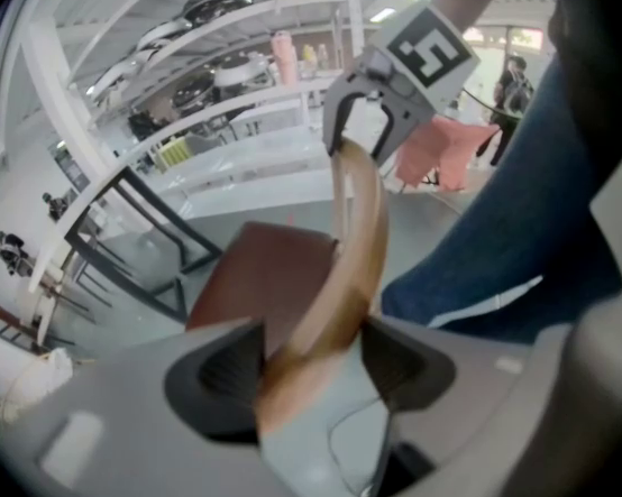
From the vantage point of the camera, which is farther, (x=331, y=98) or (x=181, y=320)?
(x=181, y=320)

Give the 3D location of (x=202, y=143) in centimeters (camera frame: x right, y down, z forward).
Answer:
(-134.3, -127.9, 163.8)

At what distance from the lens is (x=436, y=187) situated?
3.617ft

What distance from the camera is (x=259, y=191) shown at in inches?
61.44

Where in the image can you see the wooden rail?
(355, 260)

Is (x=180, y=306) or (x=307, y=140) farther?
(x=307, y=140)

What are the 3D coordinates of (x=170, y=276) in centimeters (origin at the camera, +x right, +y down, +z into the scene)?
(-97.7, 21.2, 97.7)

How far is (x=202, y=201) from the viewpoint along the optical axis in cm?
163.8

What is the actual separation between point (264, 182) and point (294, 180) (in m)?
0.34

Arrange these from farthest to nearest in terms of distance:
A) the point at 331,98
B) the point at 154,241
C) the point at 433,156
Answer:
the point at 154,241 > the point at 433,156 > the point at 331,98

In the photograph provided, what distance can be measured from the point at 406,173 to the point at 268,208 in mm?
1081

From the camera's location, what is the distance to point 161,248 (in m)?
1.16

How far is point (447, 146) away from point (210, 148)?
94.86 inches

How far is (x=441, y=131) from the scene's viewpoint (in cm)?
70.8

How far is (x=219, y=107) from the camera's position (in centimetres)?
65.1

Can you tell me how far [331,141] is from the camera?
0.19 m

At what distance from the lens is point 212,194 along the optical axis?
1.69 m

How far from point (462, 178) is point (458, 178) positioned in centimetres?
3.5
